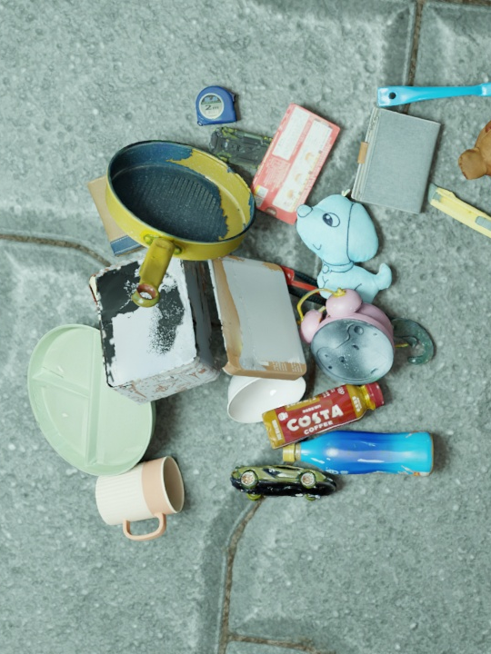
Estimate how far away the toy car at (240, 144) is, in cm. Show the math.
Edge pixels: (210, 137), (266, 152)
Real size: about 8.2 cm
Apparent size = sqrt((266 - 210)^2 + (152 - 137)^2) = 58 px
Focal length: about 830 px
Depth = focal length * real size / apparent size = 830 * 8.2 / 58 = 117.3 cm
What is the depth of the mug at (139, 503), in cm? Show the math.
Edge pixels: (95, 498), (184, 498)
Real size: about 13.1 cm
Apparent size = 184 - 95 = 89 px
Depth = focal length * real size / apparent size = 830 * 13.1 / 89 = 122.2 cm
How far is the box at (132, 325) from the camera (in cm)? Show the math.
Edge pixels: (135, 261), (135, 380)
Real size: about 17.0 cm
Apparent size = 380 - 261 = 119 px
Depth = focal length * real size / apparent size = 830 * 17.0 / 119 = 118.6 cm
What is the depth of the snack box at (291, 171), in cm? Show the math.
Edge pixels: (316, 113), (266, 213)
Real size: about 15.6 cm
Apparent size = sqrt((316 - 266)^2 + (213 - 113)^2) = 112 px
Depth = focal length * real size / apparent size = 830 * 15.6 / 112 = 115.6 cm
